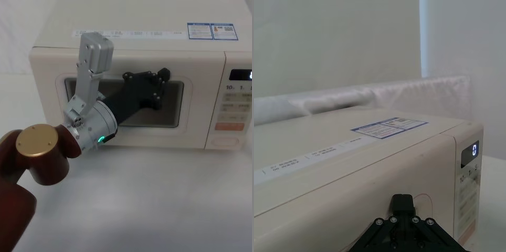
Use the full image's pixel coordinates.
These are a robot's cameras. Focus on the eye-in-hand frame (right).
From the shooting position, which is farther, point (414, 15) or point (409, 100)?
point (414, 15)

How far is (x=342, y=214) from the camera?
0.149m

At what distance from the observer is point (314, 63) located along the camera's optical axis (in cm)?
54.8

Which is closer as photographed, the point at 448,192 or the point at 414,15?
the point at 448,192

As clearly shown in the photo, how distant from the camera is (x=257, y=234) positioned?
0.405 ft

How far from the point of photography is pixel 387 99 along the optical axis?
560 mm

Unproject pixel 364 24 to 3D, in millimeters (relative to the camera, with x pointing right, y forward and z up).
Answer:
(-47, 642, 312)

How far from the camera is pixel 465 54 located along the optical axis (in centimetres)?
80.7

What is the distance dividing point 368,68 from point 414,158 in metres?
0.540

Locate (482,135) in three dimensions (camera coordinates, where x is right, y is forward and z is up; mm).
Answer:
(142, 280, -13)

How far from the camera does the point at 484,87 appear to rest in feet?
2.614

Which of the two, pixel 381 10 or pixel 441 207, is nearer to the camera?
pixel 441 207

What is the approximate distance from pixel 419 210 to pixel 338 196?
0.284ft

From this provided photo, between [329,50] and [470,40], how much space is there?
54.6 centimetres

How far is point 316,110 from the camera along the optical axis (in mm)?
431

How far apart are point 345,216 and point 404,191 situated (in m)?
0.055

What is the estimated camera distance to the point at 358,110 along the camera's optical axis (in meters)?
0.437
